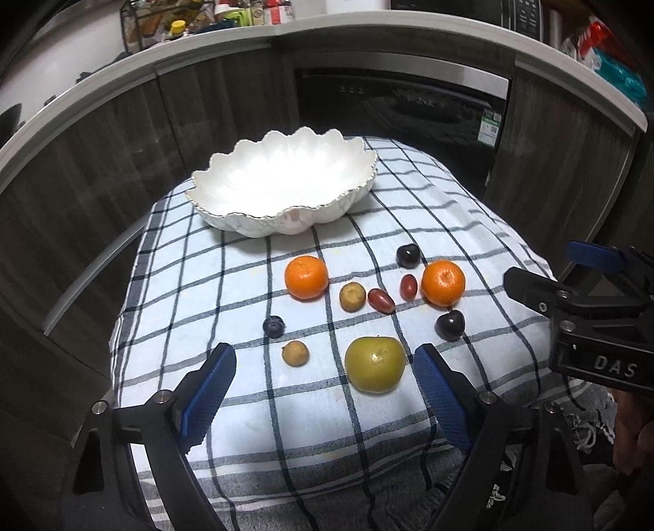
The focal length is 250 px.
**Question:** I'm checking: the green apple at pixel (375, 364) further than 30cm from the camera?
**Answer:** nope

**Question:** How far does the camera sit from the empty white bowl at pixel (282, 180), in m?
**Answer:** 0.416

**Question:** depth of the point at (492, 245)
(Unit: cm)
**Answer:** 27.0

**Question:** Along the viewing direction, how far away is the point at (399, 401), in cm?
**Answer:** 18.4

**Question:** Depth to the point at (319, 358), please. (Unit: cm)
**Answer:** 21.6

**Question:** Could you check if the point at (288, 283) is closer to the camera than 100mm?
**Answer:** nope

